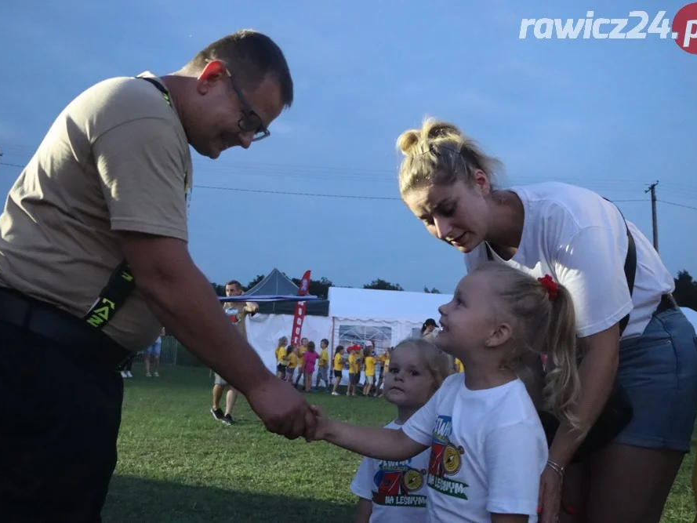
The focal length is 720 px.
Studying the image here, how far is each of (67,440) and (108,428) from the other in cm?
14

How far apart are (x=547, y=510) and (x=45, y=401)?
159 centimetres

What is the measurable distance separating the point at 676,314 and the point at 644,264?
28cm

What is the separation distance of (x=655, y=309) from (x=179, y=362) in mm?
40322

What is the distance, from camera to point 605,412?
2609mm

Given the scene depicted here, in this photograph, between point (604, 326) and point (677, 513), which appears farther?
point (677, 513)

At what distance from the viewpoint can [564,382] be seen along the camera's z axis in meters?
2.44

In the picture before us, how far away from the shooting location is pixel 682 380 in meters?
2.75

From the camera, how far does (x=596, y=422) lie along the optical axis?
103 inches

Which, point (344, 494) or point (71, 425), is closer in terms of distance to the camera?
point (71, 425)

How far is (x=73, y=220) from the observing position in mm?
2113

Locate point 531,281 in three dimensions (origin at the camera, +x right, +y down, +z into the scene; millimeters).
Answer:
(651, 73, 2592)

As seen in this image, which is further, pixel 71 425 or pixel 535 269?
pixel 535 269

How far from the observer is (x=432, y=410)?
269cm

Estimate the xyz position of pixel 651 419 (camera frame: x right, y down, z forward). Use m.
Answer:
(1.12, 0.59, 2.70)

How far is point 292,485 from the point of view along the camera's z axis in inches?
248

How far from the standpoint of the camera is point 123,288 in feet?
7.04

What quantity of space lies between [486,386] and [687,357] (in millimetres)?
865

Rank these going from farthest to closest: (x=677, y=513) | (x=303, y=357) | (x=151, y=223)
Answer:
(x=303, y=357) > (x=677, y=513) > (x=151, y=223)

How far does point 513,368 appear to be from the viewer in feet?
8.60

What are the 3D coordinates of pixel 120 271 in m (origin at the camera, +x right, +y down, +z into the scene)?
(-0.68, 0.03, 2.14)

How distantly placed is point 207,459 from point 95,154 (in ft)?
19.2

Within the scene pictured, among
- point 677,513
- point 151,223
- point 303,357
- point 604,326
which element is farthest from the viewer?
point 303,357
